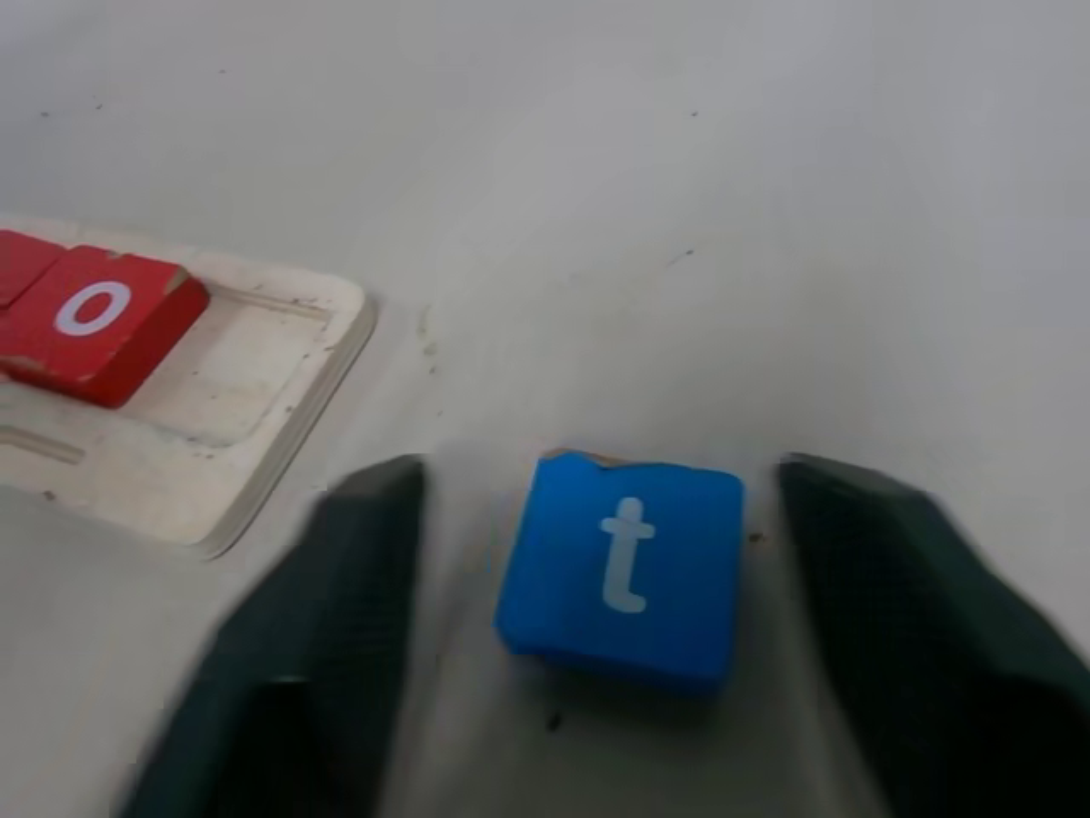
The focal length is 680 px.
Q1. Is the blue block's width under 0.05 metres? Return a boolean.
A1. True

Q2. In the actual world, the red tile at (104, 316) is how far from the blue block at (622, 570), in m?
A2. 0.105 metres.

